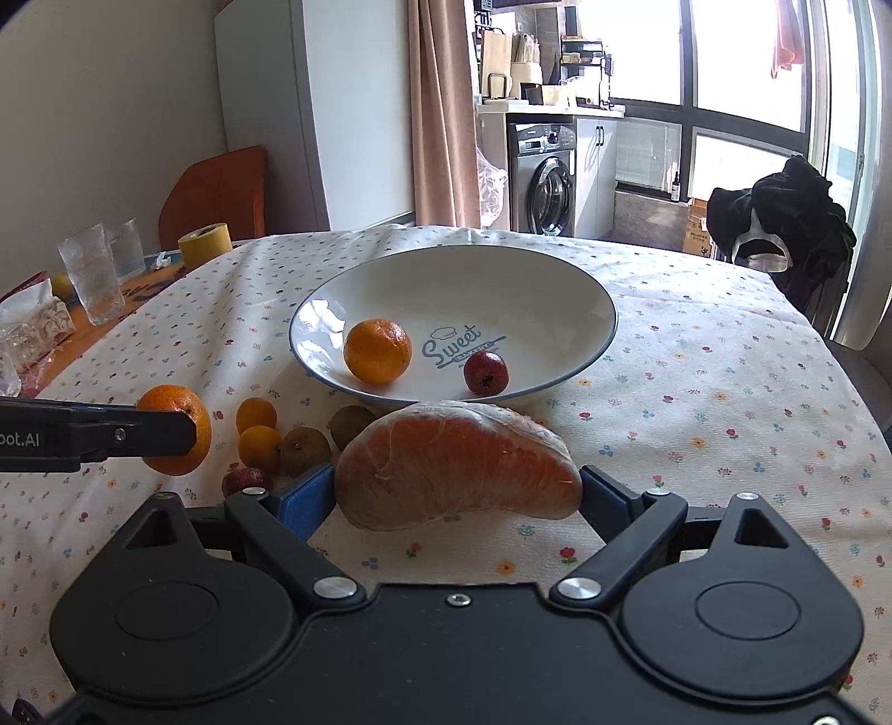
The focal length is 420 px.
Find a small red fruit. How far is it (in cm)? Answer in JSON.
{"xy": [486, 371], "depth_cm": 22.3}
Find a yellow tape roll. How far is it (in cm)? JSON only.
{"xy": [204, 243], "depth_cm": 48.8}
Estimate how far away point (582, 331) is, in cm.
25.2
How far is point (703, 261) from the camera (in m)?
0.420
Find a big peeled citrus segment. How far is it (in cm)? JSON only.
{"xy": [457, 465], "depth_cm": 12.3}
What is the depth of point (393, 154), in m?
1.093
